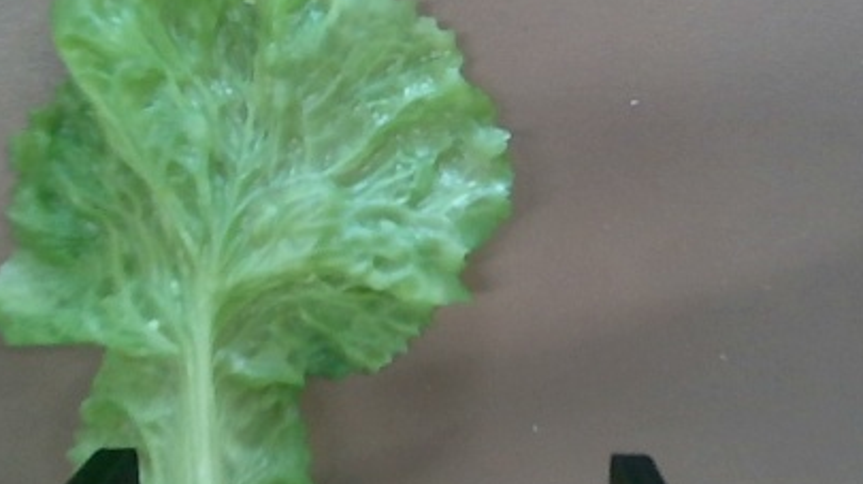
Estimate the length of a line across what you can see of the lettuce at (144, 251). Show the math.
Real span ≈ 10.0 cm
Edge pixels: (13, 183), (372, 371)
Apparent span = √((372 − 13)² + (371 − 183)²) = 405 px
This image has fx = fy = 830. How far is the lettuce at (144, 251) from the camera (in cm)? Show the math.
Depth = focal length × real span ÷ apparent span = 830 × 10.0 ÷ 405 = 20.5 cm
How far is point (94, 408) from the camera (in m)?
0.19
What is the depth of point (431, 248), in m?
0.19
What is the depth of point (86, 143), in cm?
19.7
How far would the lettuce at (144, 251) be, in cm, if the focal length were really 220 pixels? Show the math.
Depth = focal length × real span ÷ apparent span = 220 × 10.0 ÷ 405 = 5.4 cm
